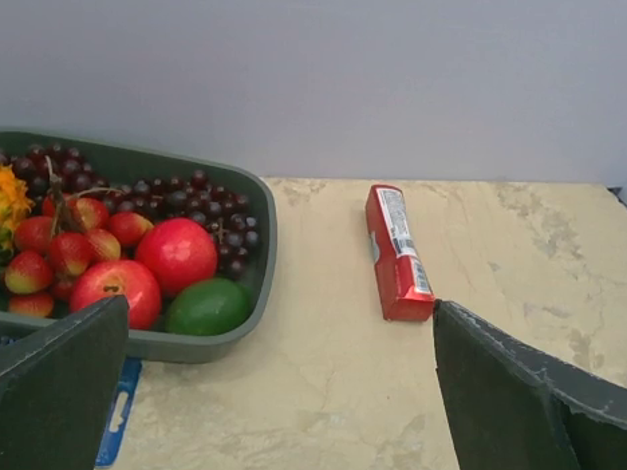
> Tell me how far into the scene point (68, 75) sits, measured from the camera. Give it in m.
Approx. 0.562 m
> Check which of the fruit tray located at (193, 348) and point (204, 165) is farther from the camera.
Point (204, 165)
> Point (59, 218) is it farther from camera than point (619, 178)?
No
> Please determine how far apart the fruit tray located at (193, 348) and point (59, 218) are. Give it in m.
Approx. 0.170 m
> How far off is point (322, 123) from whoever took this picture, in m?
Approx. 0.690 m
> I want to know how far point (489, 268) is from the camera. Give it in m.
Approx. 0.697 m
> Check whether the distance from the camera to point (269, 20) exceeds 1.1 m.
No
